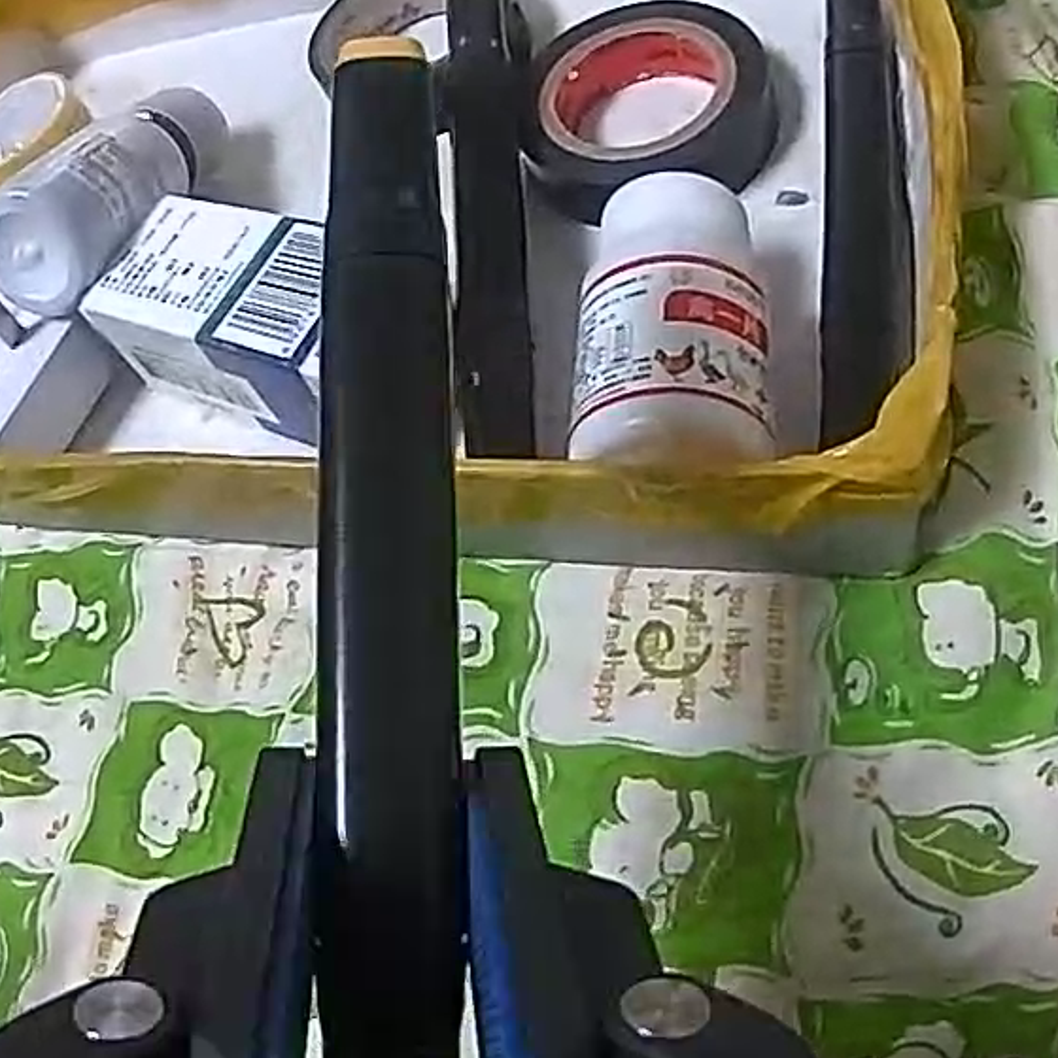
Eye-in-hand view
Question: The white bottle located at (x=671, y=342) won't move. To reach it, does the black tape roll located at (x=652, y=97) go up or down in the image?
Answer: down

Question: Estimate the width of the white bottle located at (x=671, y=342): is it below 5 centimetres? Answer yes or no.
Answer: Yes.

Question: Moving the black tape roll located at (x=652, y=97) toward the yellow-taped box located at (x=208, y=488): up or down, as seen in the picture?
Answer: down

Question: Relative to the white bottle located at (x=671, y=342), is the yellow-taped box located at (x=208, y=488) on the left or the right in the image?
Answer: left

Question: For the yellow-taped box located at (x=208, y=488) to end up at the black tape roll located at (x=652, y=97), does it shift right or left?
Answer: right

